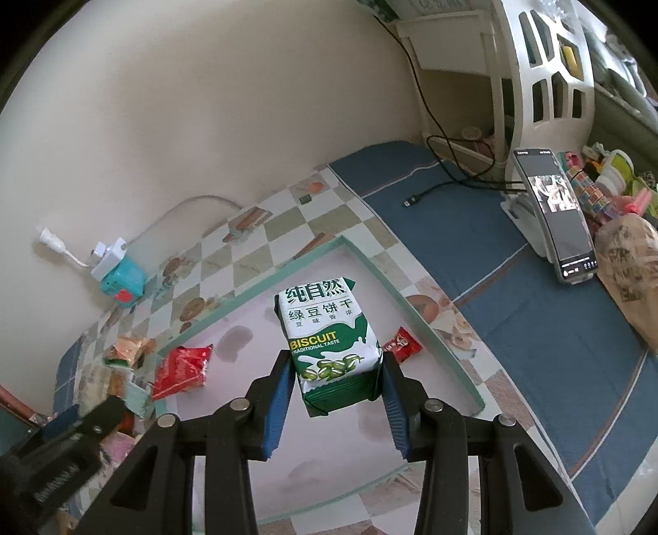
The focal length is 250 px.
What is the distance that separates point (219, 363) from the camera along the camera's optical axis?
26.6 cm

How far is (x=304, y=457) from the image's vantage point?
181 mm

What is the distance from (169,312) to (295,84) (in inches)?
18.30

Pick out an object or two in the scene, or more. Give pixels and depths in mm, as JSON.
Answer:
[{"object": "small red candy", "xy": [401, 343], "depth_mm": 205}, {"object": "stand", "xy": [531, 228], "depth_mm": 238}, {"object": "red packet", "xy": [180, 370], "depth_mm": 223}]

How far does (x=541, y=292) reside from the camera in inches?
7.76

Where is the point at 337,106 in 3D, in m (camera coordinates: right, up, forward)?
(0.007, 0.363, 0.404)

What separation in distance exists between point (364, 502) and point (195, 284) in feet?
1.276

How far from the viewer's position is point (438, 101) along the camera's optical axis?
0.414 metres

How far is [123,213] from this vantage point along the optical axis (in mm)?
361

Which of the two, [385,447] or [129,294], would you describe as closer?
[385,447]

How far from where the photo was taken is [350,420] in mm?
191

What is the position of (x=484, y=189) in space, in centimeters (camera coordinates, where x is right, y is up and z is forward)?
(22.5, 15.1, 30.8)

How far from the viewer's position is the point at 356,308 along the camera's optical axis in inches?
4.88

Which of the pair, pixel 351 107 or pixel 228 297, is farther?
pixel 351 107

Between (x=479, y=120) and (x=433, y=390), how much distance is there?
0.679 meters

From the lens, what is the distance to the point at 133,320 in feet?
1.284

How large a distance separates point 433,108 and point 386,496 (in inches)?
25.29

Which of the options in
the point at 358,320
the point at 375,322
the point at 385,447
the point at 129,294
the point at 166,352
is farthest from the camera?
the point at 129,294
